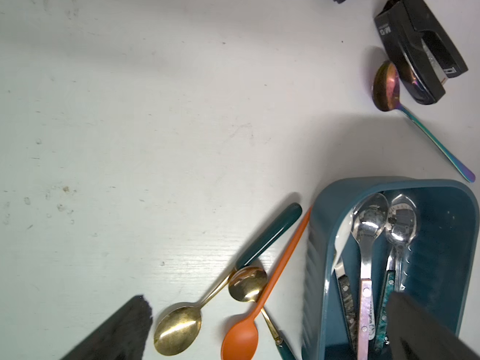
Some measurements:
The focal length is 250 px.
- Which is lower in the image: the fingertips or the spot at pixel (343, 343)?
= the spot at pixel (343, 343)
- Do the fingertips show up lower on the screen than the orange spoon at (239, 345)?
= no
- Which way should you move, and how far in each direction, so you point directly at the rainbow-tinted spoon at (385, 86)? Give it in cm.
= right: 11.2, then up: 4.5
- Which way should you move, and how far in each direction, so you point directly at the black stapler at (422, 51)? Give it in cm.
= right: 14.0, then up: 7.4
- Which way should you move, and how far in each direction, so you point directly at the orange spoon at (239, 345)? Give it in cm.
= left: 3.4, then down: 18.6
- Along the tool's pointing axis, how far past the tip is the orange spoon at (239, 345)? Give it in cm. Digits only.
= 8.9
